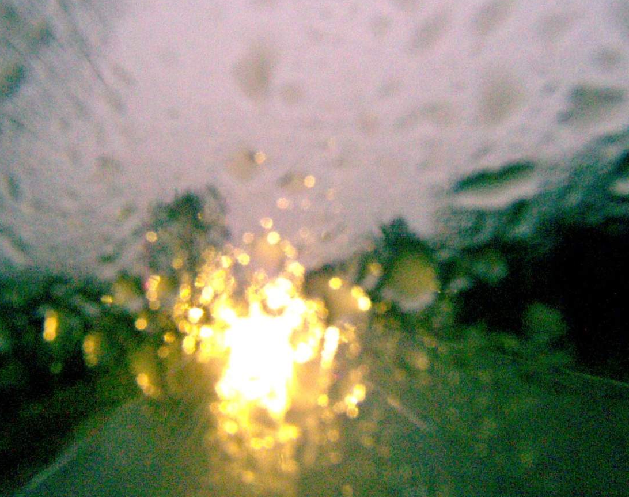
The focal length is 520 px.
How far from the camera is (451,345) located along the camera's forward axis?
16.7 metres

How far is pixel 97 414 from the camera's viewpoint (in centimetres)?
770

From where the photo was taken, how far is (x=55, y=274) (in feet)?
43.4

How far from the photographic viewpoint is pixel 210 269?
42.4m

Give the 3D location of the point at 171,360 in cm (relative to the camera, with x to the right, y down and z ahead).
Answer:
(-400, 310, 1383)

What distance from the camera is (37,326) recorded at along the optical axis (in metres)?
11.3

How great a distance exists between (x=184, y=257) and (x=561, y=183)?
23322 mm

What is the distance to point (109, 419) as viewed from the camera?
285 inches

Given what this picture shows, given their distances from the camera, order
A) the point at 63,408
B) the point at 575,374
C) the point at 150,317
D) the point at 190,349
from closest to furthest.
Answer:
the point at 63,408 → the point at 575,374 → the point at 190,349 → the point at 150,317

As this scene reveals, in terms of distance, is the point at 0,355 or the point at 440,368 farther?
the point at 440,368

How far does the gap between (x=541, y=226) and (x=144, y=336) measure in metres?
15.9

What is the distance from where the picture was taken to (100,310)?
14.2 metres

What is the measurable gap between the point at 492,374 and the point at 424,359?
271cm

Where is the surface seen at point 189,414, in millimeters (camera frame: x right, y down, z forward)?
(-1883, 2461, 7397)

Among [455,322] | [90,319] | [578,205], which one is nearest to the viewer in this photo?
[90,319]

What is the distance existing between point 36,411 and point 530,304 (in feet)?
59.9

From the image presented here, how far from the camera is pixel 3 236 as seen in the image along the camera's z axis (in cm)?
932

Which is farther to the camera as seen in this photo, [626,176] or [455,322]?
[455,322]

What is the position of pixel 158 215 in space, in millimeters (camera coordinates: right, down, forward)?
(-11125, -2195, 36172)

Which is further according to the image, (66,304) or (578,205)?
(578,205)

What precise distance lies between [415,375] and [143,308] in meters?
11.8

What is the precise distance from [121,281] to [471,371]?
43.9 ft

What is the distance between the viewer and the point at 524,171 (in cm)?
2273
